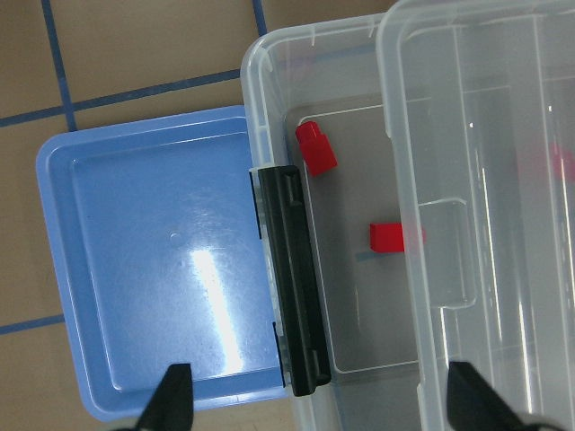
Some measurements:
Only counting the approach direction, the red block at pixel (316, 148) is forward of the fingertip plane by 301 millimetres.
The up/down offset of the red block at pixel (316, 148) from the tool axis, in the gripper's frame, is 101 millimetres up.
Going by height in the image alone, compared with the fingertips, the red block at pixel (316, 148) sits higher.
